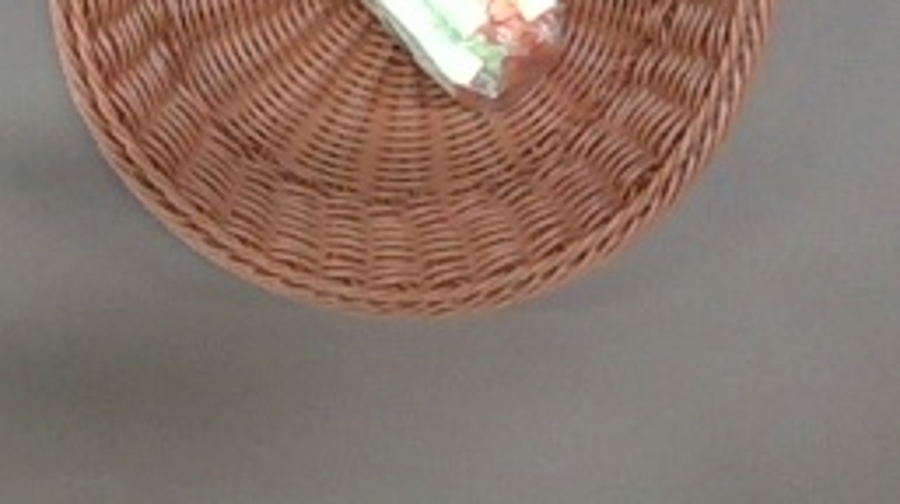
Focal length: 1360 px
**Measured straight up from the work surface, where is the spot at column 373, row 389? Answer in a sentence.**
It's 0.0 cm up.

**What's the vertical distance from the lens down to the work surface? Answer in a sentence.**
The camera is at 59.9 cm.

